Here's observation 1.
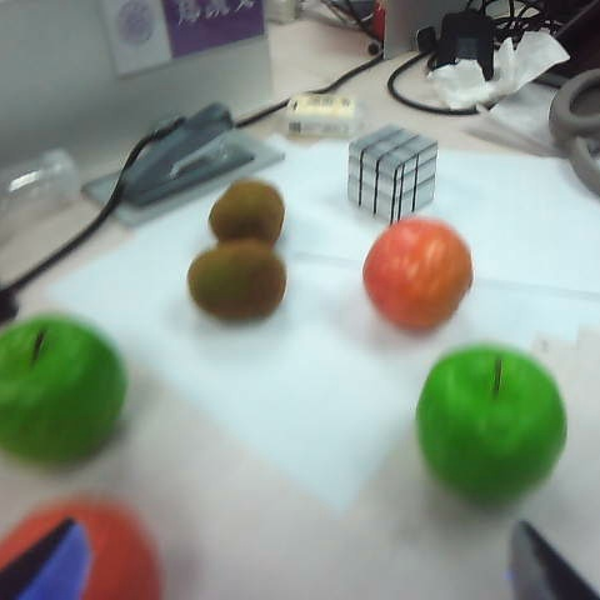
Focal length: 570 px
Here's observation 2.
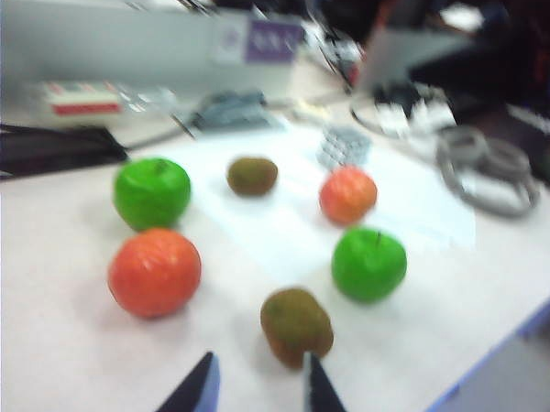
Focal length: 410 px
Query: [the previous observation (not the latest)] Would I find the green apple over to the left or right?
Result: Left.
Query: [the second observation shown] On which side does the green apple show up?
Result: Right.
